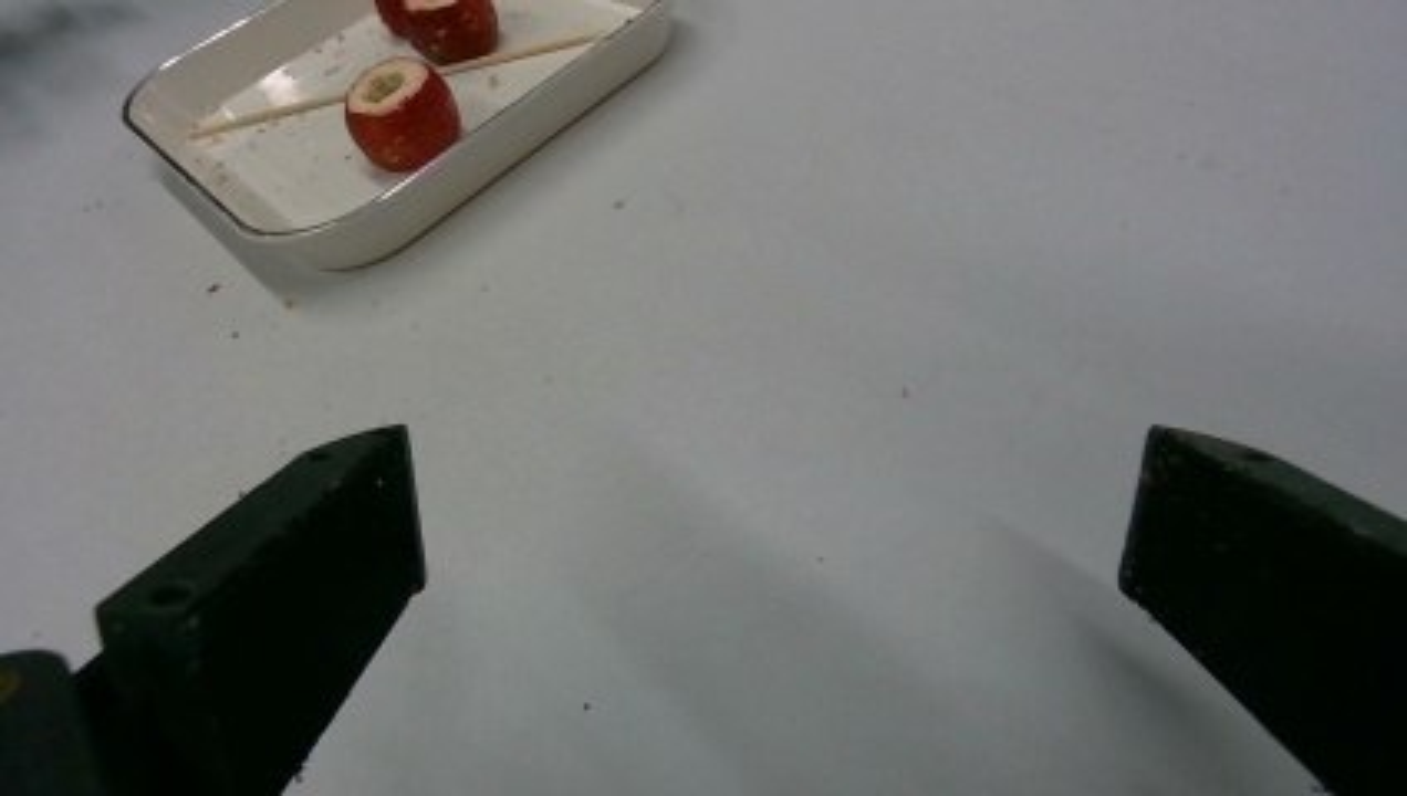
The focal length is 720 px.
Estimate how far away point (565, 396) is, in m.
0.150
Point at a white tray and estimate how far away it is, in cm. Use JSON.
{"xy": [287, 184], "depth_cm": 21.7}
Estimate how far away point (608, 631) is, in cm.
11.9
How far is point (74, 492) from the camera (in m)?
0.162
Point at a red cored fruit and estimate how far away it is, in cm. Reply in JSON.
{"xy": [403, 111], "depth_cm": 19.2}
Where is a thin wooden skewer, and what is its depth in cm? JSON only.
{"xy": [220, 127], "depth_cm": 24.7}
